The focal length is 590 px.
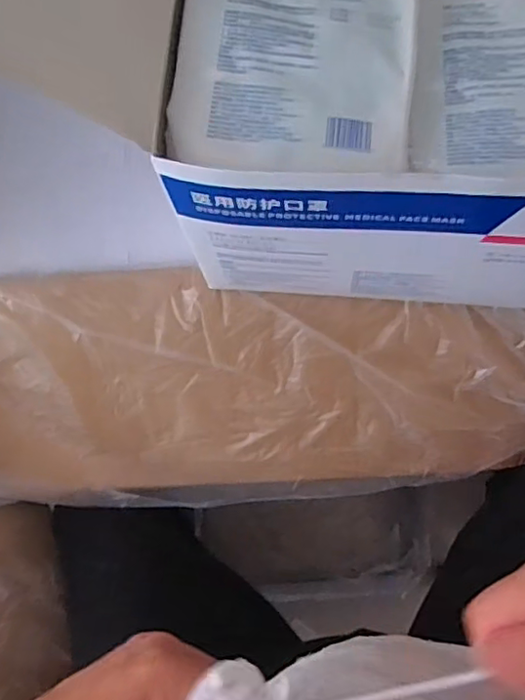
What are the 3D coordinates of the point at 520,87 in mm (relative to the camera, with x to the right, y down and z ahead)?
(143, -144, 337)

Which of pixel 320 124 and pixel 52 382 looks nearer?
pixel 320 124

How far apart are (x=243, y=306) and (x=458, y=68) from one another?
22.2 centimetres

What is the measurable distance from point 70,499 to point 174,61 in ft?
1.163

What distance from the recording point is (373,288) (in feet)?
1.406

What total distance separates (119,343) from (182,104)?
0.735ft

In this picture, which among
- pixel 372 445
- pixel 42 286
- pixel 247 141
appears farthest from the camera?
pixel 372 445

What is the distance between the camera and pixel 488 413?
1.677ft

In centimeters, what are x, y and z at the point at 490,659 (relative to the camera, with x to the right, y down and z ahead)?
(9.4, 12.8, 23.1)

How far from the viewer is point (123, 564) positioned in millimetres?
514

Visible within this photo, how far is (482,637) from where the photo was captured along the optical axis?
0.776 feet

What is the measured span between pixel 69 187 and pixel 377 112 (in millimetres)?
344

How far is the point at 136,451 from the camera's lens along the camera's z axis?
1.737 feet

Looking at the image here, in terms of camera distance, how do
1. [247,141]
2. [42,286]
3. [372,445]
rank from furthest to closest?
[372,445], [42,286], [247,141]

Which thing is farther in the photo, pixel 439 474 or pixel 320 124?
pixel 439 474

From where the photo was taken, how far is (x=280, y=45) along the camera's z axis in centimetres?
33.1

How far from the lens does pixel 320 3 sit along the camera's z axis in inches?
13.42

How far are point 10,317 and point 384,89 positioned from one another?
1.091 ft

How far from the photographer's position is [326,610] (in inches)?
31.79

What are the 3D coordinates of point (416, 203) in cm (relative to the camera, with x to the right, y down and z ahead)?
(8.2, -7.7, 31.9)

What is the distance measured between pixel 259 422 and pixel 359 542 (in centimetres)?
45.6

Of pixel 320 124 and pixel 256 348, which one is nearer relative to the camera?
pixel 320 124

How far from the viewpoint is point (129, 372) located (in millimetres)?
505
